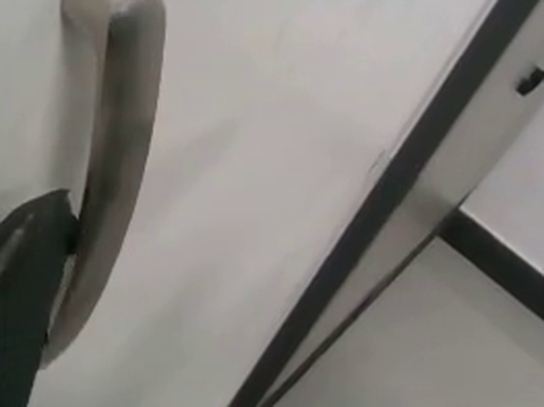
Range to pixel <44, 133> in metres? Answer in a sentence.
In this image, the depth of pixel <44, 133> is roughly 0.137 m.

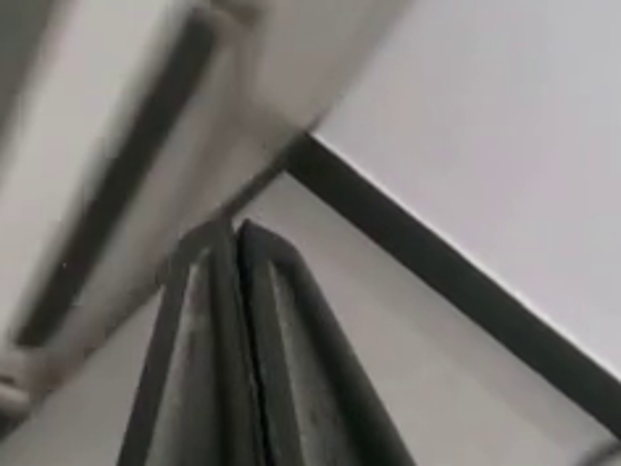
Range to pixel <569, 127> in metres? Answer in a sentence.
In this image, the depth of pixel <569, 127> is roughly 1.047 m.

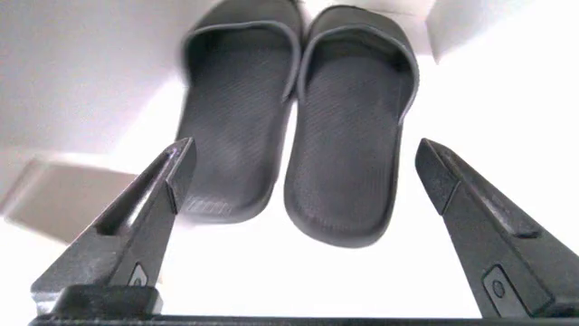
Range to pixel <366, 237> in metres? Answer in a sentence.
In this image, the depth of pixel <366, 237> is roughly 0.195 m.

